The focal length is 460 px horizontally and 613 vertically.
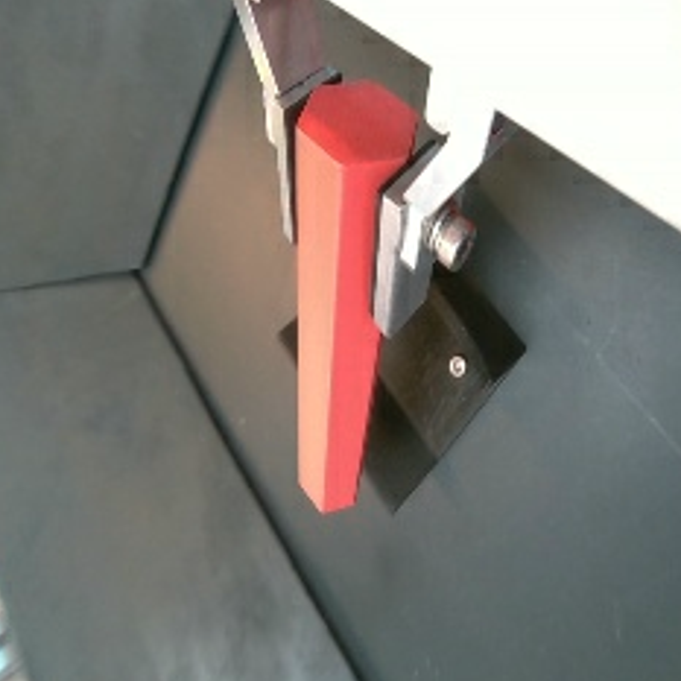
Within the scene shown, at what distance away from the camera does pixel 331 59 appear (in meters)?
0.317

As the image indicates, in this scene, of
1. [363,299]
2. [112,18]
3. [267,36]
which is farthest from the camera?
[112,18]

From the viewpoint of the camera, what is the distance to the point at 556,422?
0.262 meters

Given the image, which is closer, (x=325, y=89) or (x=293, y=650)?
(x=325, y=89)

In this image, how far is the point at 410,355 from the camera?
29.9 centimetres

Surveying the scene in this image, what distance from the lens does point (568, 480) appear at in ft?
0.858

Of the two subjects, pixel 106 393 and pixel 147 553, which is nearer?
pixel 147 553

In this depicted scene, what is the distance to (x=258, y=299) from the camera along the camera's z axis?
1.236 ft

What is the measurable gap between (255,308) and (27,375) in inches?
9.21

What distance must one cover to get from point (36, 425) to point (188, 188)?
21.4 cm

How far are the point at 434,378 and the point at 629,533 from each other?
123 millimetres

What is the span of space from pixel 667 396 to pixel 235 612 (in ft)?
1.037

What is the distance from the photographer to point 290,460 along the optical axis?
37.5 cm

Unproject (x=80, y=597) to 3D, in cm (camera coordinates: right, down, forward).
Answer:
(-21.3, 15.9, 36.4)

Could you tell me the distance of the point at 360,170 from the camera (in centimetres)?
10.9

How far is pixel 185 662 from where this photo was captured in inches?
13.80

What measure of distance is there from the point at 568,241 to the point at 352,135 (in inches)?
7.19

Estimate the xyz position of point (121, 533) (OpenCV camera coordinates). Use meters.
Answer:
(-0.186, 0.123, 0.380)

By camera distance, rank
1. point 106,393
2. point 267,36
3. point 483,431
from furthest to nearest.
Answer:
point 106,393
point 483,431
point 267,36

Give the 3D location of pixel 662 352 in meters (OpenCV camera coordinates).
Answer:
(0.163, 0.004, 0.232)

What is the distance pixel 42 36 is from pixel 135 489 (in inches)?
11.23

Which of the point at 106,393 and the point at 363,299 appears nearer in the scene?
the point at 363,299

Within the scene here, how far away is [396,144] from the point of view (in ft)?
0.374
